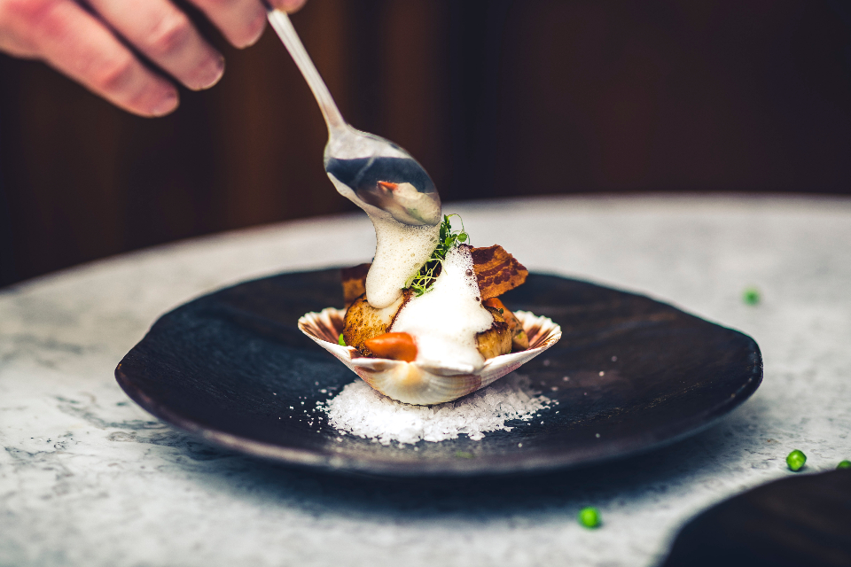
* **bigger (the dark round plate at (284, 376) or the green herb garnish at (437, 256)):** The dark round plate.
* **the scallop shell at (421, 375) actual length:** 0.11 m.
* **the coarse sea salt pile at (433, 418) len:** 0.09 m.
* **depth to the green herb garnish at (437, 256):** 0.52 m.
